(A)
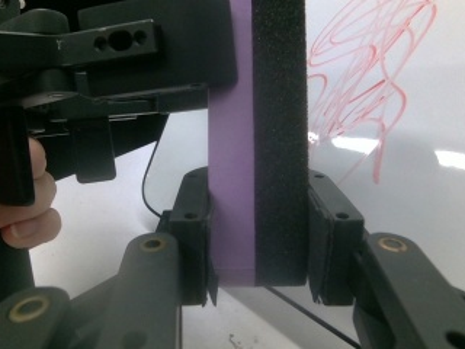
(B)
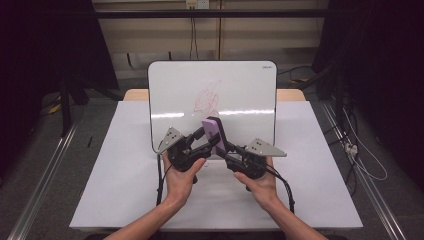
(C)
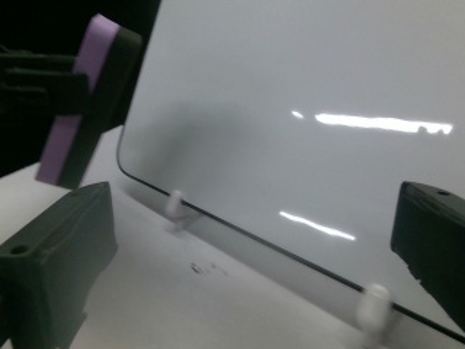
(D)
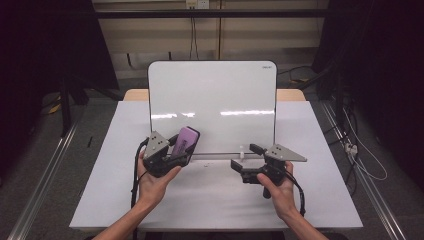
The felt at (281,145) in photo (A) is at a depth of 88 millimetres.
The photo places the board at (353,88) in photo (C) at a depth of 188 millimetres.
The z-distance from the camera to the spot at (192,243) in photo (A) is 74 millimetres.
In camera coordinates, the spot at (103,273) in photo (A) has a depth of 271 millimetres.
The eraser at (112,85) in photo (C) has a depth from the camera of 176 millimetres.
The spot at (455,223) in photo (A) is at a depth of 148 millimetres.
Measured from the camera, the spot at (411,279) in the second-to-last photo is 152 millimetres away.
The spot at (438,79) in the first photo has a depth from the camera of 169 millimetres.
